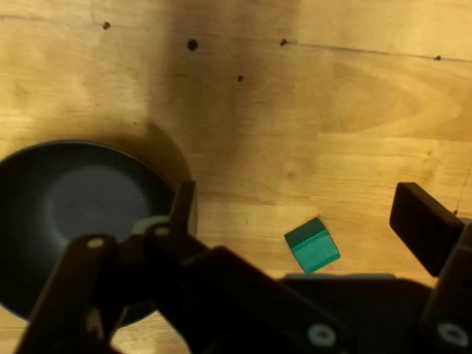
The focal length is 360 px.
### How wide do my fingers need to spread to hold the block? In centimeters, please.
4.2

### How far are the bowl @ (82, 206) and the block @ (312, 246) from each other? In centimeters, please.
22.2

